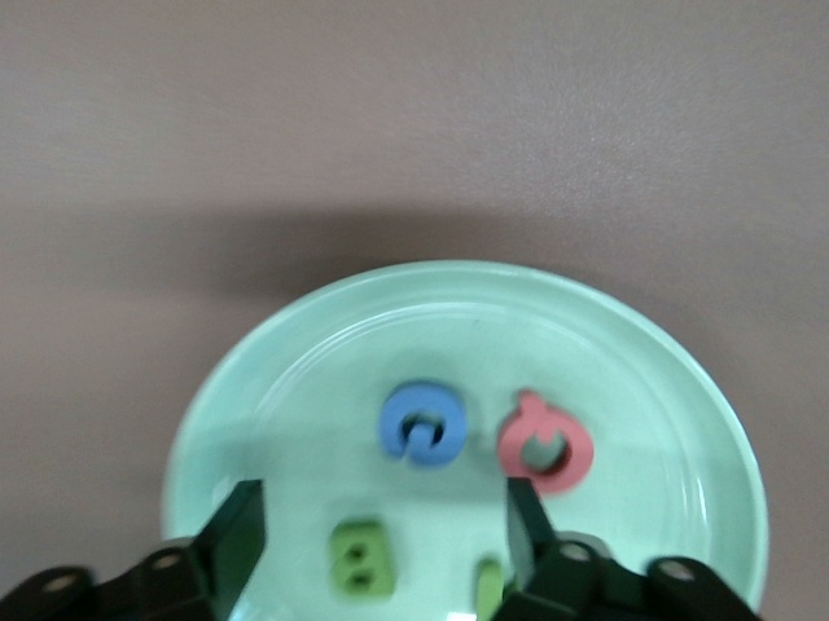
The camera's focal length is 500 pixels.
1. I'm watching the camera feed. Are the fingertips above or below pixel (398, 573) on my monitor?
The fingertips appear above pixel (398, 573) in the frame.
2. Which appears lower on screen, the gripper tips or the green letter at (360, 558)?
The green letter at (360, 558) is lower in the image.
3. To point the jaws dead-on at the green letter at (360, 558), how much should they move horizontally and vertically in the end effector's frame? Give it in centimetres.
It's 1.1 centimetres left and 3.6 centimetres down.
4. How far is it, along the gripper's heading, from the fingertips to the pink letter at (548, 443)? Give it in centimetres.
Still 1.4 centimetres.
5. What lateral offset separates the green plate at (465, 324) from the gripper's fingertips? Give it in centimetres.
Maybe 2.7 centimetres right.
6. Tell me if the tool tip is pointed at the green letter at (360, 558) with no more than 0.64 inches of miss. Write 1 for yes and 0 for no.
0
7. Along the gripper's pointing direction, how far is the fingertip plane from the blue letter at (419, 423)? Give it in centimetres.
1.9 centimetres forward.
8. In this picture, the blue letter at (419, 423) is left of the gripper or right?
Right, judging by the image.
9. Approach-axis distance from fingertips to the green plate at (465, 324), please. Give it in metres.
Approximately 0.013 metres.
